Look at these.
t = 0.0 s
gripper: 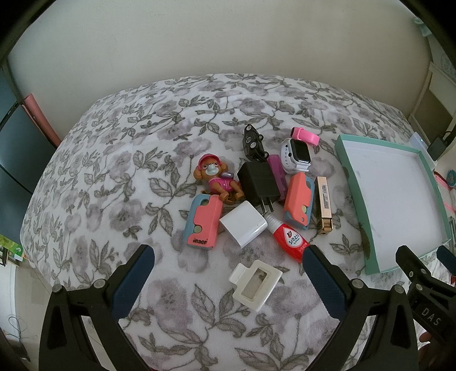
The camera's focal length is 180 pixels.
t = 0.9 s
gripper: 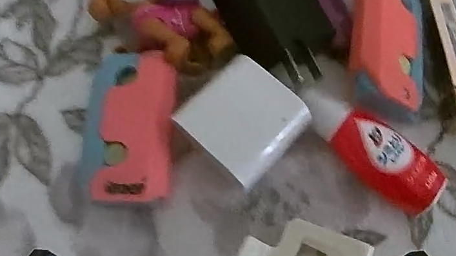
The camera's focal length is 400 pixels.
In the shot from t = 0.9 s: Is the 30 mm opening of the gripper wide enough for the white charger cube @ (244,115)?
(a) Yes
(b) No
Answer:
b
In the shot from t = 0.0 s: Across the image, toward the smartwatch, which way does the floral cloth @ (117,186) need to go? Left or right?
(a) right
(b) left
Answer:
a
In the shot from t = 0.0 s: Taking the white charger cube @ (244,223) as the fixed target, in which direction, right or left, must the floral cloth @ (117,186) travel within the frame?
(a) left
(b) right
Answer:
b
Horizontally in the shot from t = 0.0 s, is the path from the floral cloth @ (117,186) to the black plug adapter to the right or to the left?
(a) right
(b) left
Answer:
a
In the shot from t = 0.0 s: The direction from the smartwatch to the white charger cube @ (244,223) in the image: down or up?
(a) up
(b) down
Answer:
b
